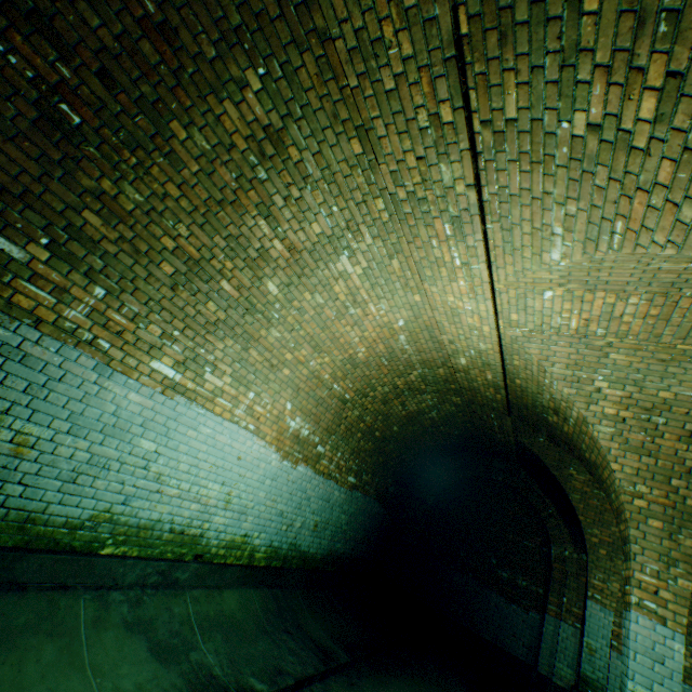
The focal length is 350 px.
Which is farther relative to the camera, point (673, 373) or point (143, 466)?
point (673, 373)

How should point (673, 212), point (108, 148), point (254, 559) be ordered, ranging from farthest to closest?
point (254, 559) → point (108, 148) → point (673, 212)

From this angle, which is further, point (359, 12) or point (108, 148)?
point (108, 148)

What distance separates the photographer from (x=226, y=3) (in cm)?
238

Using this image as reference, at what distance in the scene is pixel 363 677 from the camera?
16.7 feet

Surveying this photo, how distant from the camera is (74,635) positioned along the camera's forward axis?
2828mm

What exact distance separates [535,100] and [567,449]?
5854 millimetres

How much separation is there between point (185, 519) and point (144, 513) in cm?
58

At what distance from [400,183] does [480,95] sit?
917 mm

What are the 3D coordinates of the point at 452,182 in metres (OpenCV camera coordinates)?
(0.91, -1.40, 2.96)

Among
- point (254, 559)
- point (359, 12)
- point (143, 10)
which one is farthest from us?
point (254, 559)

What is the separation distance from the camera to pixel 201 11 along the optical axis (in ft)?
7.87

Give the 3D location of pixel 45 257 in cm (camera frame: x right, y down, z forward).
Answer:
(-235, -69, 271)

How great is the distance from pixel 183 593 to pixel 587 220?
5460 mm

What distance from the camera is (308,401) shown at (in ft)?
18.5

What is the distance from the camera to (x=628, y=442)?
446cm

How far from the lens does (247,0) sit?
93.1 inches

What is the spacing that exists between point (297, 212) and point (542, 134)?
2.26 meters

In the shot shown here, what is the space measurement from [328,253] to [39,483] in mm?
3494

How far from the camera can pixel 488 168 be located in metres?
2.84

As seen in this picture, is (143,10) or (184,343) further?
(184,343)

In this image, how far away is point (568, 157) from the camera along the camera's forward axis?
2.34 metres

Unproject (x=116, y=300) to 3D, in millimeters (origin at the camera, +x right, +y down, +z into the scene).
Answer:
(-2095, -419, 3154)
